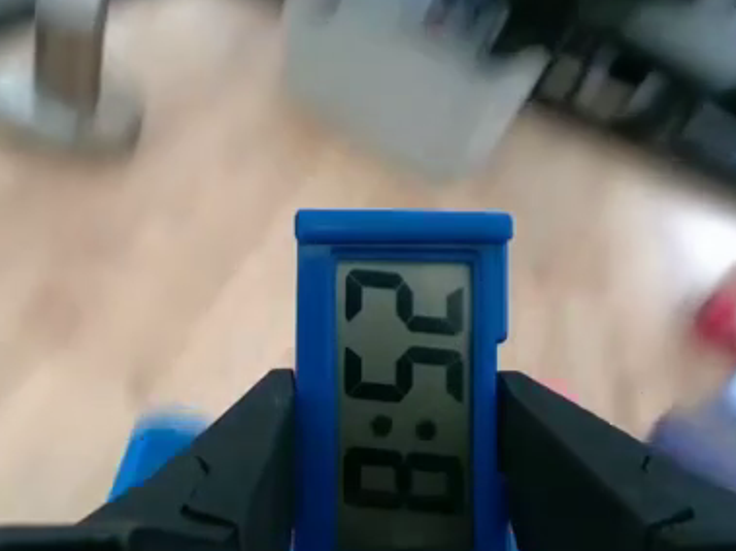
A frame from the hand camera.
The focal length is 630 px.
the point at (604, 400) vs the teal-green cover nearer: No teal-green cover in this image
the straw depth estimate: Straw not found
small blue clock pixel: (402, 400)
